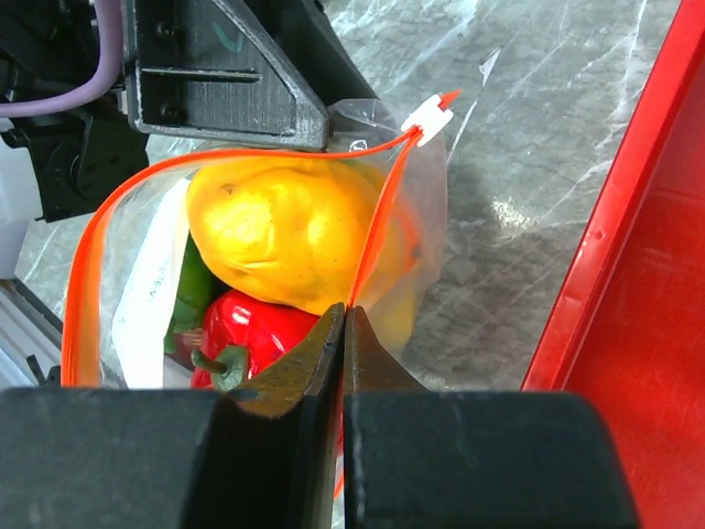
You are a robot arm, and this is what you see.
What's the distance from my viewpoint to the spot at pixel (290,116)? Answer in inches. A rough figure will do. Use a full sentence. From where the picture was taken, the spot at pixel (290,116) is about 6 in away.
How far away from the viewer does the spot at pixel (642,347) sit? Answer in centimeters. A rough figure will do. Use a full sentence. In this image, the depth of the spot at pixel (642,347) is roughly 26 cm.
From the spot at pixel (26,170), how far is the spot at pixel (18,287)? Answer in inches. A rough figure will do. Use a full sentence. distance from the spot at pixel (26,170) to the spot at pixel (18,287) is roughly 19 in
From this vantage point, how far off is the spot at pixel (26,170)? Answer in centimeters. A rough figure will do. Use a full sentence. Looking through the camera, the spot at pixel (26,170) is about 22 cm away.
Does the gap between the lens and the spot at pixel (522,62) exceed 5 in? Yes
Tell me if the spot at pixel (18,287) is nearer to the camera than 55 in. Yes
